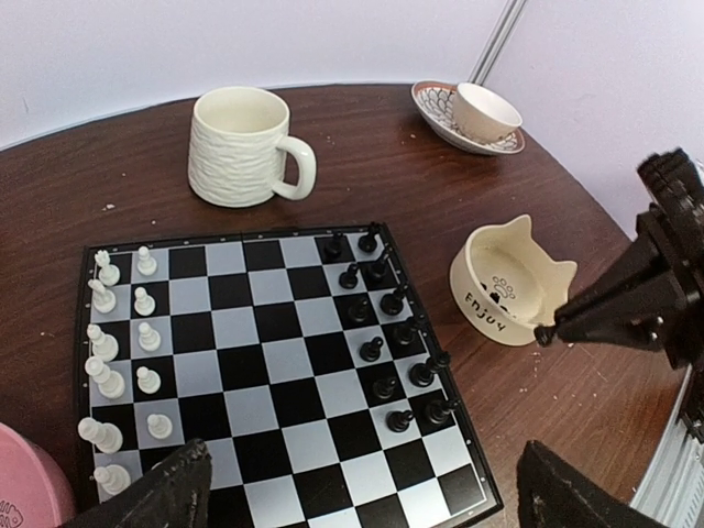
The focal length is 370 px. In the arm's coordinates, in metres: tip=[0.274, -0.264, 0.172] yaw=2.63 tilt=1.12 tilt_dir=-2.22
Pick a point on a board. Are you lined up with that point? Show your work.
Board: at (267, 380)
Spot straight below the gripper: (303, 497)
Error right in the image ≈ -0.031 m
Error up in the image ≈ 0.077 m
Image right, in the arm's axes = (cos(yaw), sin(yaw)) = (cos(2.63), sin(2.63)) = (-0.872, 0.490)
Image up, in the arm's axes = (-sin(yaw), cos(yaw)) = (-0.490, -0.872)
Move = error right × image right + error up × image up = -0.031 × (-0.872, 0.490) + 0.077 × (-0.490, -0.872) = (-0.011, -0.082) m
Goal = tip + move = (0.274, -0.264) + (-0.011, -0.082) = (0.263, -0.346) m
Distance to move = √((-0.011)² + (-0.082)²) = 0.083 m
Lined up (within 0.02 m)? 0.083 ≥ 0.02, so no
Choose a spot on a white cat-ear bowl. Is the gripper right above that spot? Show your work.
White cat-ear bowl: at (509, 288)
Spot straight below the gripper: (303, 497)
Error right in the image ≈ 0.200 m
Error up in the image ≈ 0.205 m
Image right, in the arm's axes = (cos(yaw), sin(yaw)) = (cos(2.63), sin(2.63)) = (-0.872, 0.490)
Image up, in the arm's axes = (-sin(yaw), cos(yaw)) = (-0.490, -0.872)
Move = error right × image right + error up × image up = 0.200 × (-0.872, 0.490) + 0.205 × (-0.490, -0.872) = (-0.275, -0.081) m
Goal = tip + move = (0.274, -0.264) + (-0.275, -0.081) = (-0.001, -0.345) m
Distance to move = √((-0.275)² + (-0.081)²) = 0.287 m
Lined up (within 0.02 m)? 0.287 ≥ 0.02, so no
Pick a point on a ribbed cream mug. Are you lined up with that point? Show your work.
Ribbed cream mug: at (240, 140)
Spot straight below the gripper: (303, 497)
Error right in the image ≈ -0.088 m
Error up in the image ≈ 0.247 m
Image right, in the arm's axes = (cos(yaw), sin(yaw)) = (cos(2.63), sin(2.63)) = (-0.872, 0.490)
Image up, in the arm's axes = (-sin(yaw), cos(yaw)) = (-0.490, -0.872)
Move = error right × image right + error up × image up = -0.088 × (-0.872, 0.490) + 0.247 × (-0.490, -0.872) = (-0.044, -0.259) m
Goal = tip + move = (0.274, -0.264) + (-0.044, -0.259) = (0.230, -0.523) m
Distance to move = √((-0.044)² + (-0.259)²) = 0.263 m
Lined up (within 0.02 m)? 0.263 ≥ 0.02, so no
